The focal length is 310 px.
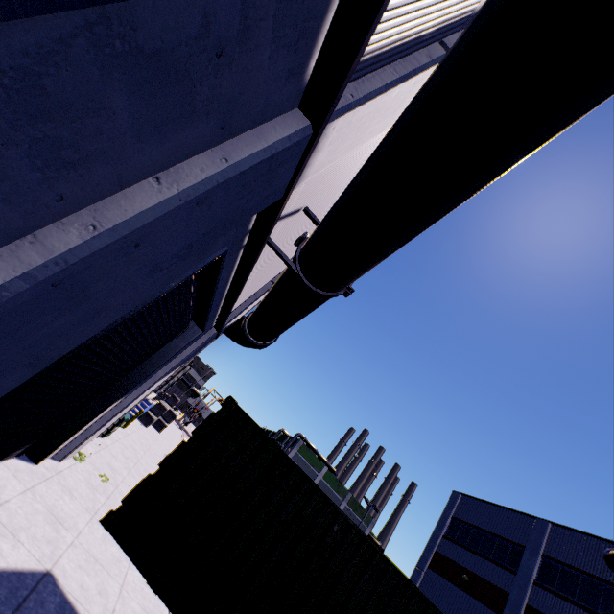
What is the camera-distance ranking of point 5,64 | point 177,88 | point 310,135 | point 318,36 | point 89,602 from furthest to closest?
point 89,602
point 310,135
point 318,36
point 177,88
point 5,64

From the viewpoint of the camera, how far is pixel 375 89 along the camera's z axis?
2934 millimetres

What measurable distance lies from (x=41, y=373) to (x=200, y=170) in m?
2.61

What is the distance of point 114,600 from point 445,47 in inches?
380

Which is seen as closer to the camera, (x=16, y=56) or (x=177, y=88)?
(x=16, y=56)

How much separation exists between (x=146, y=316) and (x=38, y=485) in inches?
173

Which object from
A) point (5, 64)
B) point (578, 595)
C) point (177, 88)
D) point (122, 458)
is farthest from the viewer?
point (578, 595)

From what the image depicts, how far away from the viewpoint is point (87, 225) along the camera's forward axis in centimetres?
168

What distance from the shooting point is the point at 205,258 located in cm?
384

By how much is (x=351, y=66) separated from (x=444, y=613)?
109 feet

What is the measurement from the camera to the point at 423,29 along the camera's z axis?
9.98 feet

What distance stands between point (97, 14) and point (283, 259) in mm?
4073

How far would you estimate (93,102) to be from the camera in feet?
4.14

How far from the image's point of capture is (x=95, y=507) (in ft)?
23.5

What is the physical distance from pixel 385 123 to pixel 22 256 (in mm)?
4053

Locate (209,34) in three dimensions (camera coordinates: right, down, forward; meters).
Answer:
(-0.44, -1.24, 1.39)

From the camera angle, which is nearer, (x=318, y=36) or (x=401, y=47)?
(x=318, y=36)

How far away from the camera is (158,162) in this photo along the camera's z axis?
6.00ft

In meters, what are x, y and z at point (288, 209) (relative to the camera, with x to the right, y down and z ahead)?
(-0.29, -1.53, 4.81)

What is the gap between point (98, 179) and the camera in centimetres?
160

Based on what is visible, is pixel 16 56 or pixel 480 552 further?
pixel 480 552

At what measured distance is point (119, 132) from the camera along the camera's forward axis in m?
1.47

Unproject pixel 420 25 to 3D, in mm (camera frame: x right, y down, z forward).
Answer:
(1082, -2680, 2922)
